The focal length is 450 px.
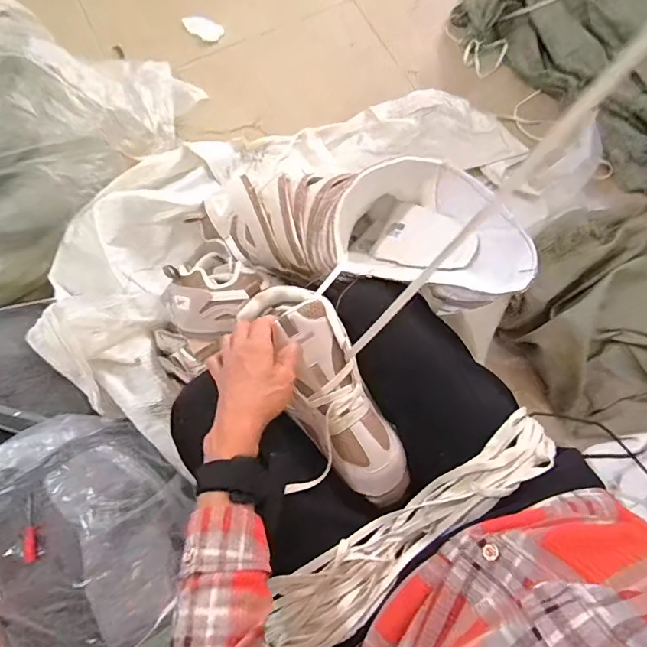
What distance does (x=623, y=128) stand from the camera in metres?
0.97

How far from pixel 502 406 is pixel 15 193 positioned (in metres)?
0.91

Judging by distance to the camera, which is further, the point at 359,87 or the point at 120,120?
the point at 359,87

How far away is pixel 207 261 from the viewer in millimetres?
634

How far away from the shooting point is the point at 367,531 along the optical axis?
17.08 inches

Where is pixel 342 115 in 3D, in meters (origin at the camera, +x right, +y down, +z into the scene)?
(0.047, -0.484, 1.120)

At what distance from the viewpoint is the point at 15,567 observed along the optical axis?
2.020 ft

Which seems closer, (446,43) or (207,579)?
(207,579)

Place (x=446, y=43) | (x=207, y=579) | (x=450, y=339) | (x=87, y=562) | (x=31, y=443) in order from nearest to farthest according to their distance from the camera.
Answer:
(x=207, y=579) → (x=450, y=339) → (x=87, y=562) → (x=31, y=443) → (x=446, y=43)

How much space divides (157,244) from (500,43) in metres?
0.89

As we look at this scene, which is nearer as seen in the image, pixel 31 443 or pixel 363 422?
pixel 363 422

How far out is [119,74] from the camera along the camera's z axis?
1049 mm

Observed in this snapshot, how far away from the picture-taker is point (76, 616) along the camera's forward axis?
0.57 meters

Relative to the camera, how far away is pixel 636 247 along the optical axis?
2.768ft

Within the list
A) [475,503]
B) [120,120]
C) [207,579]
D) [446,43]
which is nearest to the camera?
[207,579]

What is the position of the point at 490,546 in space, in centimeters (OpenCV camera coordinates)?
(12.0, 16.0, 30.5)

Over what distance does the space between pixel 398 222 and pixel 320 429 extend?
295 millimetres

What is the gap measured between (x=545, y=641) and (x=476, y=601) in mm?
128

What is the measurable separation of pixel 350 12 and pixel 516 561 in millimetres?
1280

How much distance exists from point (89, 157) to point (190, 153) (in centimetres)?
18.9

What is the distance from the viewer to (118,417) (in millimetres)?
759

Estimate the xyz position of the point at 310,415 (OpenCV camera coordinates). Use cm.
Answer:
(-1.2, 9.7, 46.1)

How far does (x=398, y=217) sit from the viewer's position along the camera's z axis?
602 mm
